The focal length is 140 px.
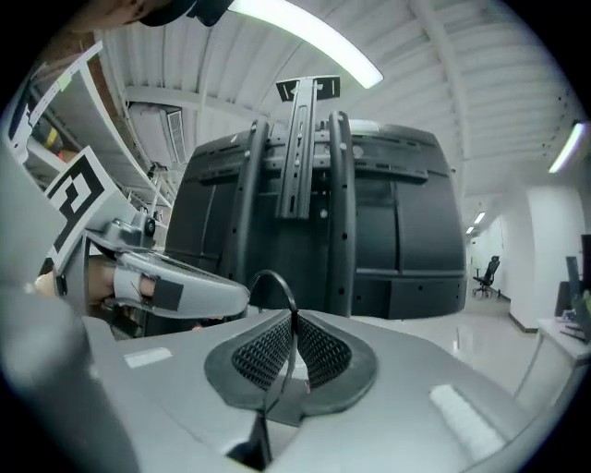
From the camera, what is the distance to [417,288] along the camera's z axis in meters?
0.27

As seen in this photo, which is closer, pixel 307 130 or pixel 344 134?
pixel 344 134

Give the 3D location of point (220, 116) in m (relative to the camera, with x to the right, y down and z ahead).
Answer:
(-1.061, -1.707, 1.436)

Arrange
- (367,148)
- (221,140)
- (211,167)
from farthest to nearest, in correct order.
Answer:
(221,140), (211,167), (367,148)

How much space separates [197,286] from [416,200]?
50.0cm

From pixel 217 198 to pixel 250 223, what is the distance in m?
0.27

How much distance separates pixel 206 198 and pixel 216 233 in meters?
0.16

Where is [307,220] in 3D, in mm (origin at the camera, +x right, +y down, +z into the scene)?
(28, -45, 335)

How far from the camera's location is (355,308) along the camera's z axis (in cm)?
29.8

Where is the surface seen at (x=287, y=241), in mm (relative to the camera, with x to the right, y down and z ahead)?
(-21, 7, 336)

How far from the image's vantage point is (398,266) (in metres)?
0.30

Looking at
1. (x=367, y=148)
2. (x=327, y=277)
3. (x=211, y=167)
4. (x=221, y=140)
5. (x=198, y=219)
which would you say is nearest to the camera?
(x=327, y=277)

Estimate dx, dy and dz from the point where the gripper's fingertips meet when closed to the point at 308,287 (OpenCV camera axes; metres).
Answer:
(0.036, 0.058, 0.201)

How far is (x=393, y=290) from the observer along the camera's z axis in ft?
0.93

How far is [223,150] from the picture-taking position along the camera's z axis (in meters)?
0.38

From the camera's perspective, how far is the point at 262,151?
0.31 metres

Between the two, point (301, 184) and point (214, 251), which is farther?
point (214, 251)

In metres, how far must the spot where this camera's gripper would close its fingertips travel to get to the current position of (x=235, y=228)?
0.21

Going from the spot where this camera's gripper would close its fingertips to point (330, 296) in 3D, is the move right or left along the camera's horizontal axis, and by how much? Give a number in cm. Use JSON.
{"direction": "right", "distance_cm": 6.5}

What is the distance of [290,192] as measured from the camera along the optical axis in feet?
1.00

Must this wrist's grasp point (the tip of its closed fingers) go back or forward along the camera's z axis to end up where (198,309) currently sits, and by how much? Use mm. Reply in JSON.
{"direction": "back", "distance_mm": 26}

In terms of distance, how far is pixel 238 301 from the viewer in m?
0.10

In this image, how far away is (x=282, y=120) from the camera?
153.6 centimetres

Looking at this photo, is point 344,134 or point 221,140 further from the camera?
point 221,140

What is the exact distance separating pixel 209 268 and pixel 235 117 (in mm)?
1867

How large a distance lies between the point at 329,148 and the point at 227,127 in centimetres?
227.9

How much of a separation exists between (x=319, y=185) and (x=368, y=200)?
14.4cm
